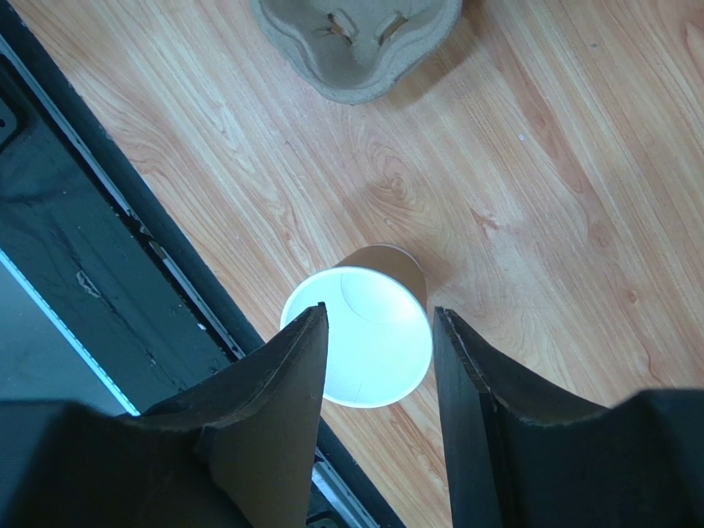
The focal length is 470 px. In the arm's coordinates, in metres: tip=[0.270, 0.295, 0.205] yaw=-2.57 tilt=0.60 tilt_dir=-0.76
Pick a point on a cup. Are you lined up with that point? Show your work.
Cup: pixel (368, 290)
Spot straight below the gripper: (425, 206)
Offset right in the picture: about -0.039 m
Offset up in the picture: about -0.062 m
Picture right, in the arm's axes = (cos(yaw), sin(yaw)) = (cos(-2.57), sin(-2.57)) = (-0.841, -0.541)
Picture up, in the arm's axes = (-sin(yaw), cos(yaw)) = (0.541, -0.841)
Move = offset right * picture right + offset up * picture up = -0.039 * (-0.841, -0.541) + (-0.062) * (0.541, -0.841) = (-0.001, 0.073) m
Target = tip + move = (0.270, 0.295) + (-0.001, 0.073) = (0.269, 0.368) m
Length of the move = sqrt((-0.001)^2 + 0.073^2) = 0.073 m
Lined up (within 0.02 m)? 0.073 >= 0.02, so no
